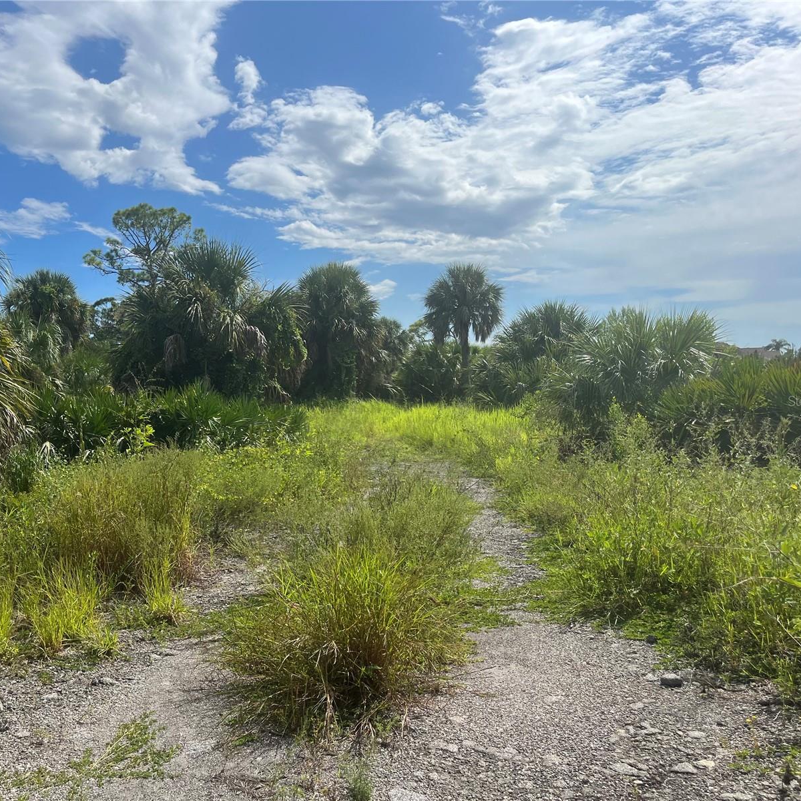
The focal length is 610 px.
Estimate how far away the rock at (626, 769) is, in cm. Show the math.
Opposite edges: (611, 766), (647, 775)
True size ~ 14.2 cm
Apparent size = sqrt((647 - 611)**2 + (775 - 766)**2) = 37 px
Depth = focal length * true size / apparent size = 610 * 14.2 / 37 = 234.1 cm
